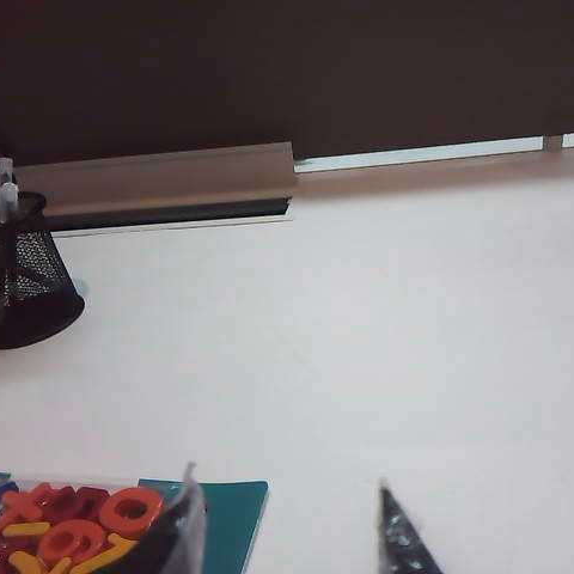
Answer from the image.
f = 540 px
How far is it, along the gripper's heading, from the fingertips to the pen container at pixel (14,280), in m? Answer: 0.292 metres or so.
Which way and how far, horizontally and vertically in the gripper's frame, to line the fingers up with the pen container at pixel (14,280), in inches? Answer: The gripper should go 9.6 inches left and 5.3 inches down.
